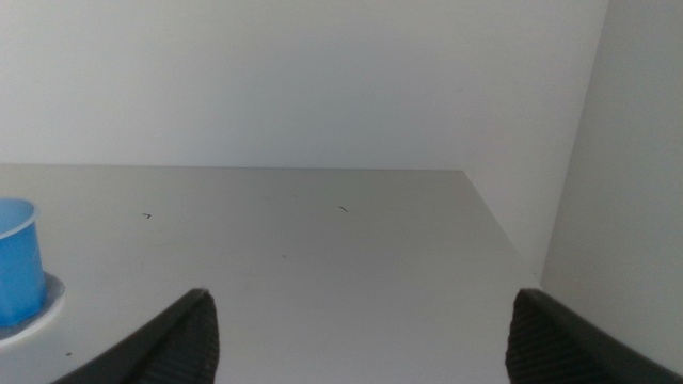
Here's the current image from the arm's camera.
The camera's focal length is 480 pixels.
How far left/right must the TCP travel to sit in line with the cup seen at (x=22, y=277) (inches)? About 9.5 inches left, I think.
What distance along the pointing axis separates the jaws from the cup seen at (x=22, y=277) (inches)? 8.3 inches along the approach axis.
